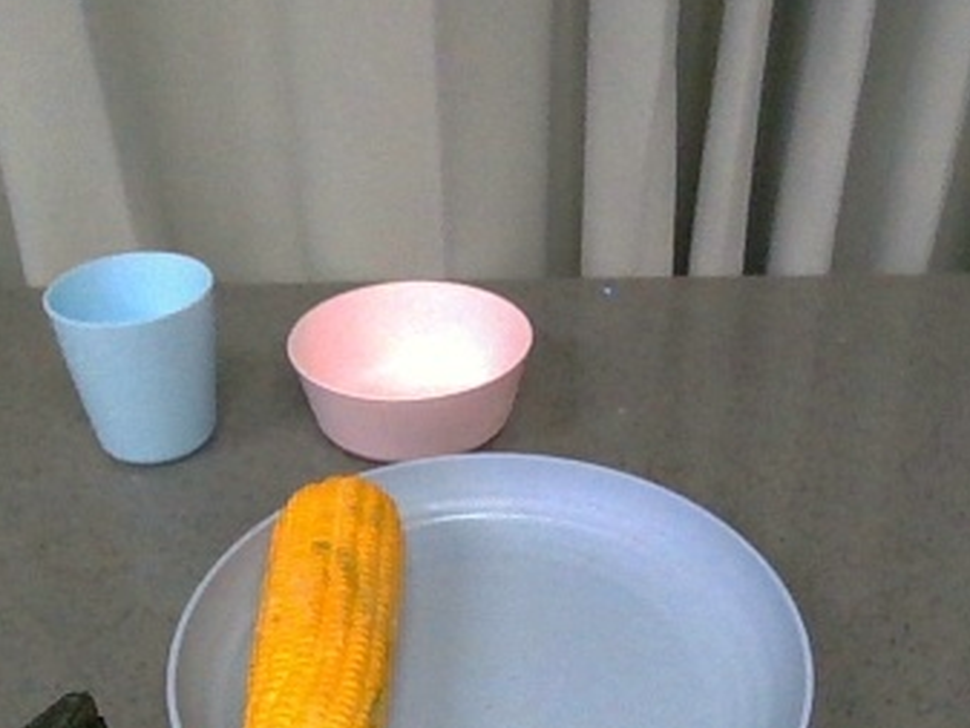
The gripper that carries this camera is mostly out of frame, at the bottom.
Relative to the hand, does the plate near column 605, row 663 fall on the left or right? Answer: Right.
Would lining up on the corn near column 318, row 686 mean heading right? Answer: No.
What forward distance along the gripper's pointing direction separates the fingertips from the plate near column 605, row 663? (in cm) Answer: Approximately 25.7 centimeters.
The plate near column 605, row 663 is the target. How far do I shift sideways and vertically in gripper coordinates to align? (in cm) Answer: Right 3.8 centimeters, down 21.0 centimeters.
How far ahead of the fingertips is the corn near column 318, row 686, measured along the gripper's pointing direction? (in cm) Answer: Approximately 20.2 centimeters.
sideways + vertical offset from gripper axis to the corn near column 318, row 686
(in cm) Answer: Left 6.0 centimeters, down 17.3 centimeters.
